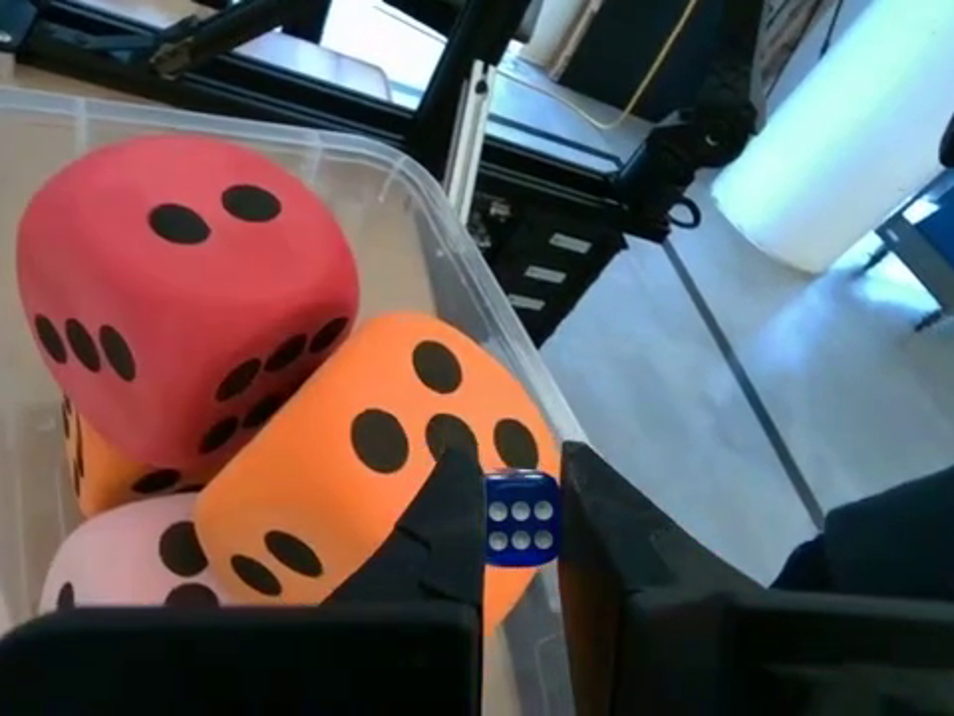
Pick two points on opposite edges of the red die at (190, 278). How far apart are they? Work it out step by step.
True size ≈ 9.9 cm
Endpoints: (57, 382), (307, 188)
Size in the image = √((307 - 57)² + (382 - 188)²) = 316 px
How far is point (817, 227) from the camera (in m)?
2.713
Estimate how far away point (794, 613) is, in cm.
3.7
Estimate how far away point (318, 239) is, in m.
0.204
